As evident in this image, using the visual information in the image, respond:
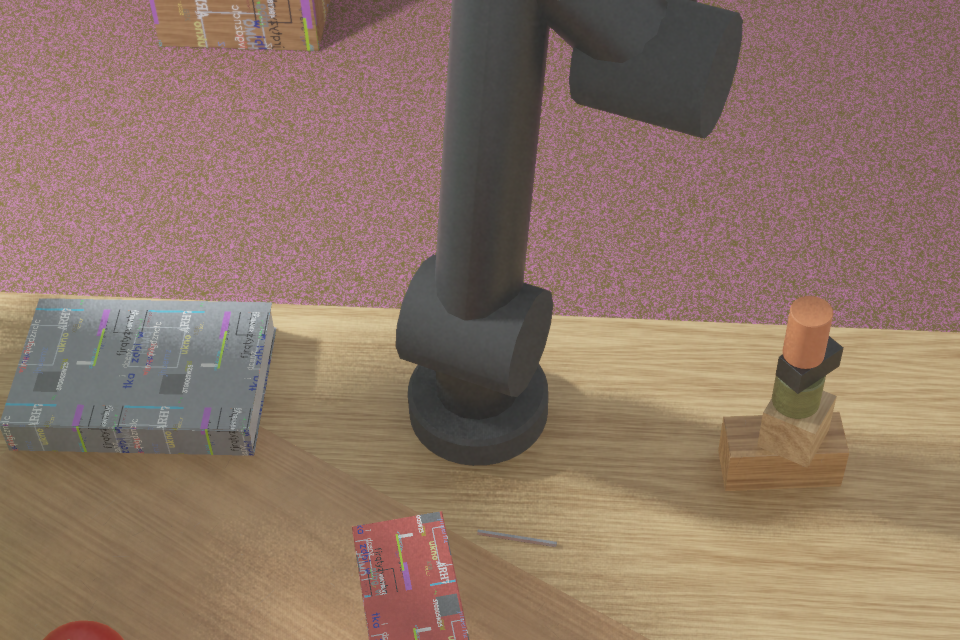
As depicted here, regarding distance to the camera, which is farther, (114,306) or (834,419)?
(114,306)

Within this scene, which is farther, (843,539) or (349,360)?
(349,360)

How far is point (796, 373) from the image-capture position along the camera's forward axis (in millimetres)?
1191

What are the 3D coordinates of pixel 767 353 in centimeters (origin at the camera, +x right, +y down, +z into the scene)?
(25.8, 3.0, 140.1)

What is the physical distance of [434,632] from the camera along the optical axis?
97.7 centimetres

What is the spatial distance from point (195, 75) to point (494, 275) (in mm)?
1797

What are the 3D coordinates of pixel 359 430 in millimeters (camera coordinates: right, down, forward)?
(-105, 96, 1354)

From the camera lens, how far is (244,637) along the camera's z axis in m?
1.22

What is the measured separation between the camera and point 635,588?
124.1 centimetres

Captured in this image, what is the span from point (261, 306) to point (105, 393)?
0.16 m

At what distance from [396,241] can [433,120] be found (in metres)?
0.31

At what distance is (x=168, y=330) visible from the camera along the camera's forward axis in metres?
1.39

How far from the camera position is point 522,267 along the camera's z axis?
4.034ft

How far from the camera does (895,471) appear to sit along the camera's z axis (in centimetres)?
131.1

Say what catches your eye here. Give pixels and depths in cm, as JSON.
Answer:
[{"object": "book", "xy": [141, 377], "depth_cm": 135.4}, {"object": "block", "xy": [796, 432], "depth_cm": 123.4}]

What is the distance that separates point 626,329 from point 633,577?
26.5 cm

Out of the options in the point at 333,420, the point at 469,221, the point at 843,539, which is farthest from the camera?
the point at 333,420

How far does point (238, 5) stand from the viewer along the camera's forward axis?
2.84m
